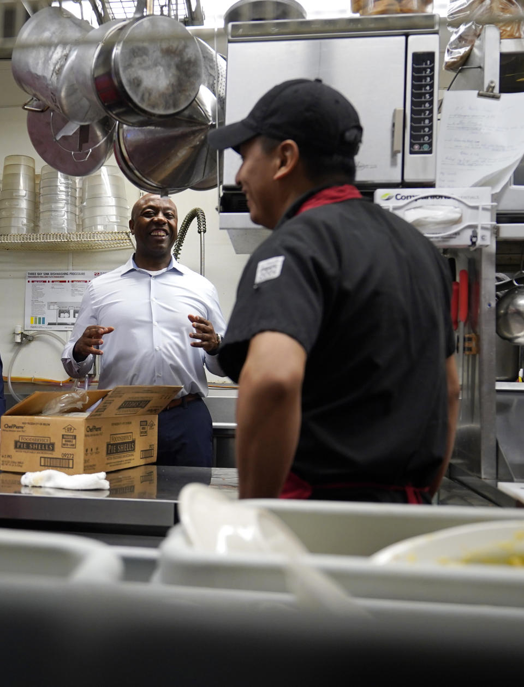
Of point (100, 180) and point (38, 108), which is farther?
point (100, 180)

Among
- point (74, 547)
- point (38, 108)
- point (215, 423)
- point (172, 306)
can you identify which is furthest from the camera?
point (215, 423)

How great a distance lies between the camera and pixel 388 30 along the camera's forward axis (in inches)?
71.7

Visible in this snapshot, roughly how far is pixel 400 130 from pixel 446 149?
0.77 ft

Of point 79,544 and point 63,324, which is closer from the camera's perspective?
point 79,544

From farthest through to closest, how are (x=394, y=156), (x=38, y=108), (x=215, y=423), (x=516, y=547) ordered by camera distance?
(x=215, y=423)
(x=38, y=108)
(x=394, y=156)
(x=516, y=547)

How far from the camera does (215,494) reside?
33 centimetres

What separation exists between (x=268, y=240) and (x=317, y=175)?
0.19 meters

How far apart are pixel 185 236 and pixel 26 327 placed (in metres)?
1.26

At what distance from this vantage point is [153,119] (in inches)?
74.8

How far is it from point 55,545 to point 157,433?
2.02 metres

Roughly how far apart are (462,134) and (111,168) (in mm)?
2342

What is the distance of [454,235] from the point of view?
1.74m

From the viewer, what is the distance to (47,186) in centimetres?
353

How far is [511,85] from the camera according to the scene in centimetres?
213

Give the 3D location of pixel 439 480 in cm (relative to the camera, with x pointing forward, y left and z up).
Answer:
(103, -30, -23)

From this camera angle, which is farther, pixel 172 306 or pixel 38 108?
pixel 172 306

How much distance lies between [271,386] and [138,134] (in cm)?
165

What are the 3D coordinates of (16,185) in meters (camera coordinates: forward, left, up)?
(3.63, 1.48, 0.95)

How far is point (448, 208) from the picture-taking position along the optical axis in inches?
68.2

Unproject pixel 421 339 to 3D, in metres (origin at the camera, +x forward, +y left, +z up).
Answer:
(0.91, -0.24, 0.01)

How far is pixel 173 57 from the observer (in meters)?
1.78

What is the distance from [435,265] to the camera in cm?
100
